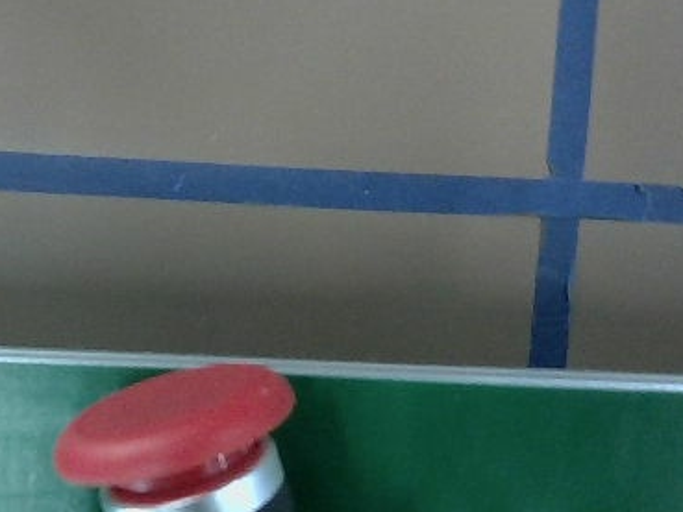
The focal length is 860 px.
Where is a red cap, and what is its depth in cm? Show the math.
Position in the image: (165, 427)
Opposite edges: (56, 465), (292, 395)
Size in pixels = √((292 - 56)² + (465 - 395)²) = 246 px
True size ≈ 4.0 cm
Distance = focal length · true size / size in pixels = 860 · 4.0 / 246 = 14.0 cm
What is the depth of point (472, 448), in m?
0.16
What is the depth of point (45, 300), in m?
0.22
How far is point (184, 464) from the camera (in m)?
0.13
